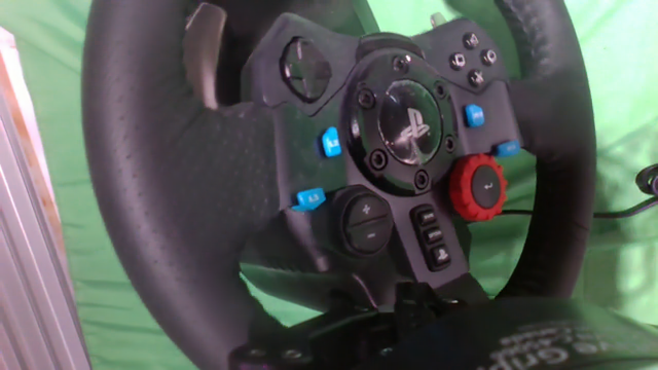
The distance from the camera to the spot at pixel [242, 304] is 5.5 in.
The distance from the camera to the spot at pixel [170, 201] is 5.4 in.
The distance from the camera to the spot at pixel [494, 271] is 16.5 in.
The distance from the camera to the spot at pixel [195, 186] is 5.3 in.
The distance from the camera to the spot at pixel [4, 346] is 20.8 in.
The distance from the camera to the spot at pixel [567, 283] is 9.0 in.
